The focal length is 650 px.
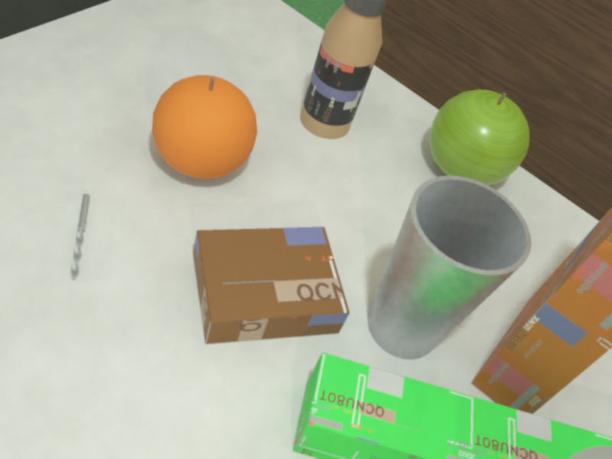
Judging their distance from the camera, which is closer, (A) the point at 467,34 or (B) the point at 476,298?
(B) the point at 476,298

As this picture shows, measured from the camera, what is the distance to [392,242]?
1.598ft

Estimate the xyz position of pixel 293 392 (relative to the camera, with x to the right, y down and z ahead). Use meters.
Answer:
(-0.008, 0.098, 0.392)

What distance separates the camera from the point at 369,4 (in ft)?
1.49

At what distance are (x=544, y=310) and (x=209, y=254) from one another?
0.20 m

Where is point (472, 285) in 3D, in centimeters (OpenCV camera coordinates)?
(8.8, 3.0, 34.4)

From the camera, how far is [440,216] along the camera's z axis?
397mm

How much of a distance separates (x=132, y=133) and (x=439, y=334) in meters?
0.27

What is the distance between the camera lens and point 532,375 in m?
0.39

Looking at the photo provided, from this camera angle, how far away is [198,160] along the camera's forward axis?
0.44 meters

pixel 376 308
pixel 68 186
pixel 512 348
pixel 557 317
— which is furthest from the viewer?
pixel 68 186

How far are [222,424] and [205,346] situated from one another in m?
0.05

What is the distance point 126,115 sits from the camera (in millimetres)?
507

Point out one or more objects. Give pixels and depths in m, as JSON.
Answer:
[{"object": "box", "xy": [267, 284], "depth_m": 0.404}, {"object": "cup", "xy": [437, 281], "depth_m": 0.350}]

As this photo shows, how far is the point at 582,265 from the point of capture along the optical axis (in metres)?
0.33

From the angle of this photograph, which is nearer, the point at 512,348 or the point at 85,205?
the point at 512,348

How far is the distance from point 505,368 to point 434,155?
196mm

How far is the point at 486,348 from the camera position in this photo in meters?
0.45
